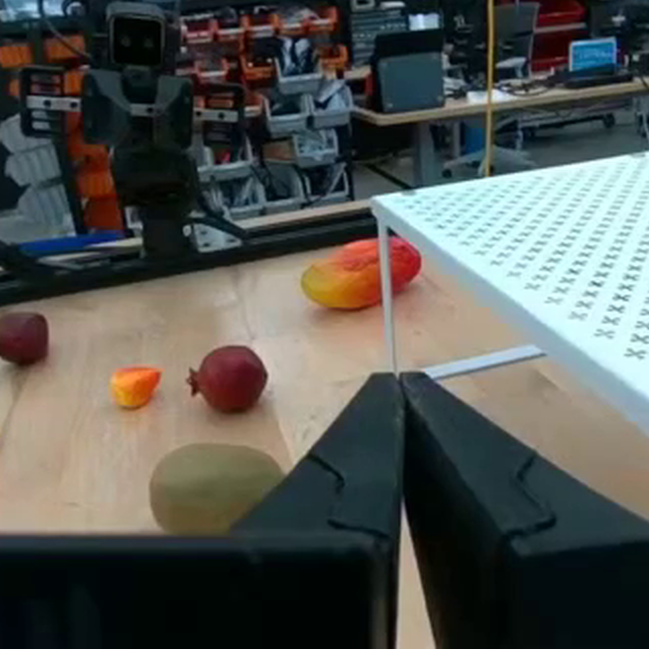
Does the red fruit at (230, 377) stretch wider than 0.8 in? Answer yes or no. Yes
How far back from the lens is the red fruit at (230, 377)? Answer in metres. 0.451
